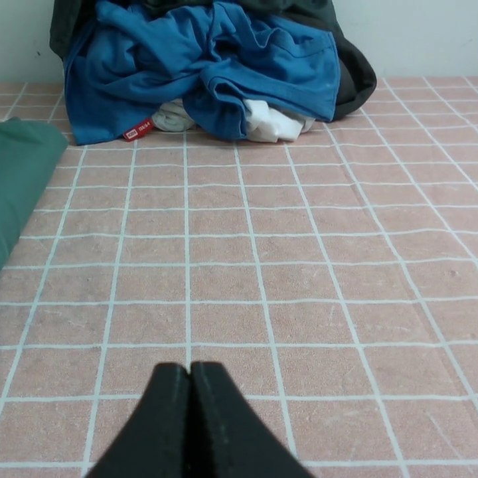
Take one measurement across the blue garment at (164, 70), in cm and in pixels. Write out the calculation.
Physical size ≈ 26.9 cm
Edges: (64, 73), (338, 65)
Size in pixels = √((338 - 64)² + (73 - 65)²) = 274 px
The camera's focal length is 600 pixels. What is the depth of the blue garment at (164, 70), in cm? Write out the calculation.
Depth = focal length × physical size / size in pixels = 600 × 26.9 / 274 = 58.9 cm
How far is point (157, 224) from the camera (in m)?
0.475
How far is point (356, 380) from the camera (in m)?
0.331
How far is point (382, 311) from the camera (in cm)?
37.9
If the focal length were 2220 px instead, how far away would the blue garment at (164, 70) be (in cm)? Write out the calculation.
Depth = focal length × physical size / size in pixels = 2220 × 26.9 / 274 = 217.9 cm
